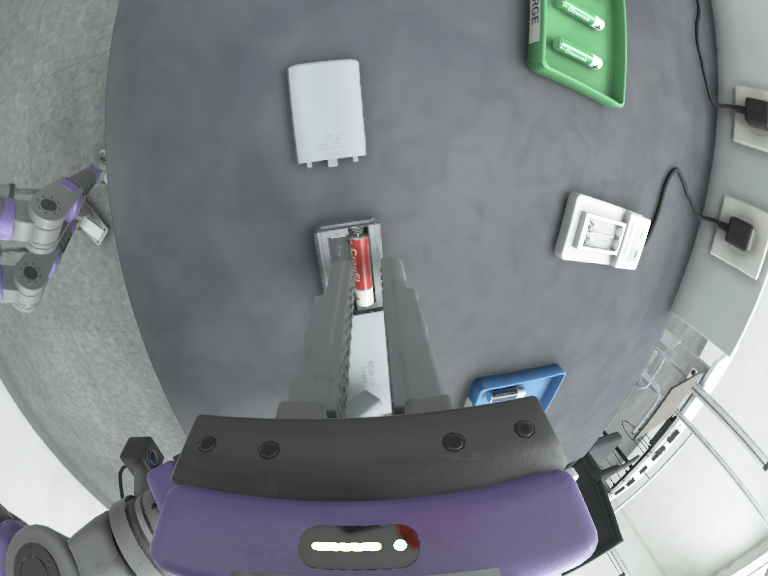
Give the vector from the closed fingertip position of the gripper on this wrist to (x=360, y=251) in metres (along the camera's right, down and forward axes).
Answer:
(-0.004, -0.012, 0.002)

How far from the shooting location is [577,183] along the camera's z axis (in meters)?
0.197

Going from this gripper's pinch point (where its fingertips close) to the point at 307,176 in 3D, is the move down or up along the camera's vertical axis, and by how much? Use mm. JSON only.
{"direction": "up", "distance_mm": 54}

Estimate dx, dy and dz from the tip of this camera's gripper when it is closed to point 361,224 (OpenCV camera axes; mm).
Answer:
(-4, -27, 2)

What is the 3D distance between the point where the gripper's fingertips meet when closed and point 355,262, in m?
0.011

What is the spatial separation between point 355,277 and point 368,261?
0.012 m

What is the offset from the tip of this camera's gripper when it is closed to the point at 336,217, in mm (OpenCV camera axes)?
(-19, -33, 8)

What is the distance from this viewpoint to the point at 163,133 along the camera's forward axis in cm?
12.8

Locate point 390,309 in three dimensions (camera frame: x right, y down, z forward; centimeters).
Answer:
(0.2, 0.8, 11.8)

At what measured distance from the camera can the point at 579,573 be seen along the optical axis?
87.19 inches

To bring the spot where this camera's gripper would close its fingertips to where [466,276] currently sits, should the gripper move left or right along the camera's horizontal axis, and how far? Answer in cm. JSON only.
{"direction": "right", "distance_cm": 6.8}

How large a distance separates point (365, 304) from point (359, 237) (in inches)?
1.64

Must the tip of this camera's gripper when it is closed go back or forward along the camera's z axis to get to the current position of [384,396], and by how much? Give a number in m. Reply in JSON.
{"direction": "forward", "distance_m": 0.056}

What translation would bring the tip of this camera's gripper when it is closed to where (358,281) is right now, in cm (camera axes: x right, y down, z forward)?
(-0.6, 0.5, 1.1)

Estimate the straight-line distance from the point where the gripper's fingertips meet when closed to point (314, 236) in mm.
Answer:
36

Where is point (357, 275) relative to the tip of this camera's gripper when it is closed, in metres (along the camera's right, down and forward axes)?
(-0.006, 0.001, 0.009)

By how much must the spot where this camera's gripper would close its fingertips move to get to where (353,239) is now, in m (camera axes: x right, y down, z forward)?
(-0.008, -0.018, -0.001)

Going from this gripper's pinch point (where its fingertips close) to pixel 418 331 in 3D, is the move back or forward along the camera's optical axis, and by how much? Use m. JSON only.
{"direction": "back", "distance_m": 0.064}

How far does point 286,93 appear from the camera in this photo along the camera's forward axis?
5.39 inches
